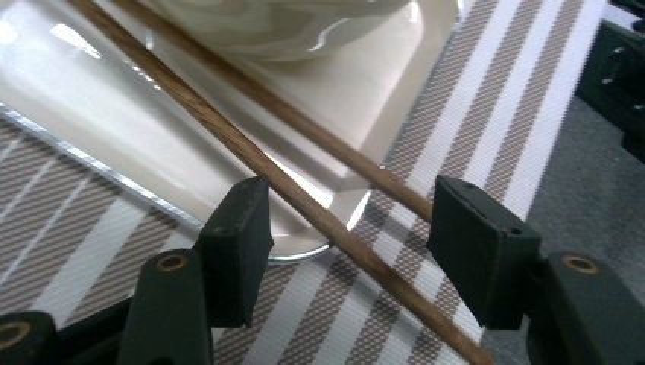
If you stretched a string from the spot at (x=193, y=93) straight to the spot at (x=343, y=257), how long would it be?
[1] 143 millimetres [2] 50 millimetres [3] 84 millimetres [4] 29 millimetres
3

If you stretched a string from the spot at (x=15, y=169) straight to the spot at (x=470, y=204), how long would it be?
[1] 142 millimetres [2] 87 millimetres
1

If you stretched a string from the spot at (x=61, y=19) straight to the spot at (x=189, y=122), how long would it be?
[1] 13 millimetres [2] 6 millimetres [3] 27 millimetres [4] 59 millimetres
4

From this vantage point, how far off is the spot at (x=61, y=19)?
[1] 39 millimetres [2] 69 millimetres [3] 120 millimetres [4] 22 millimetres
3

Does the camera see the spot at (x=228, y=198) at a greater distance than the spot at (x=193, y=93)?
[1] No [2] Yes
1

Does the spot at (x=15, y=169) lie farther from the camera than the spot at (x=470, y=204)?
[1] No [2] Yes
2

